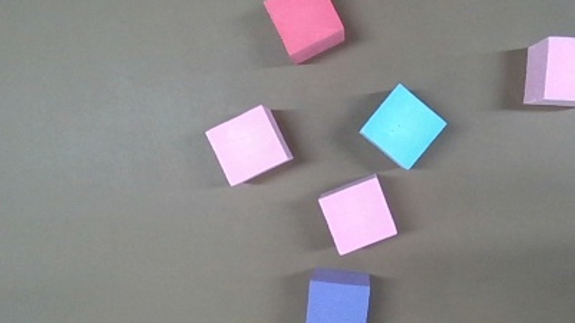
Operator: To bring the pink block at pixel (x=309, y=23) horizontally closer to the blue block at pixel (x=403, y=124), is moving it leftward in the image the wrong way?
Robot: yes
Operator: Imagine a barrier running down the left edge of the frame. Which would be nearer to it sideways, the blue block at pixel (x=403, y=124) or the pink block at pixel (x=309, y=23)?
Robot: the pink block
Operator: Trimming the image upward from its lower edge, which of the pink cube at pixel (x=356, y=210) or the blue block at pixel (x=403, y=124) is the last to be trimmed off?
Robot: the blue block
